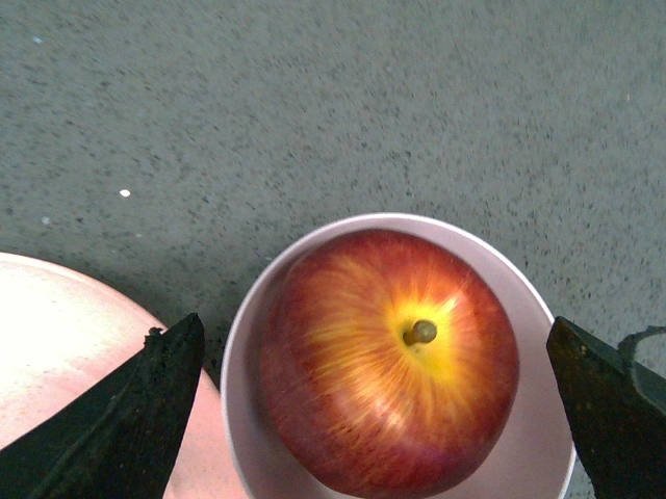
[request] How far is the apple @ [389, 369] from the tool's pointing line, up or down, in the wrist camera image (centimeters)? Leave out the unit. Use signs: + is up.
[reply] -0.8
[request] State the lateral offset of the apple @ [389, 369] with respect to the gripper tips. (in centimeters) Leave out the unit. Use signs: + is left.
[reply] -0.4
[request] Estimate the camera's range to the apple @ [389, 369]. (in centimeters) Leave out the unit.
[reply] 10.1
